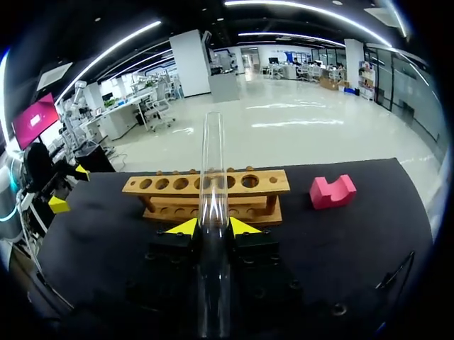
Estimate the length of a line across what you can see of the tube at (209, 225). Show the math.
Actual size ≈ 2.0 cm
Edge pixels: (198, 225), (227, 225)
Apparent size = 227 - 198 = 29 px
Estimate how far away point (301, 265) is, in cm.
14.5
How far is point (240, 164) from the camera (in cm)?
160.0
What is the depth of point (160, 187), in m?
0.20
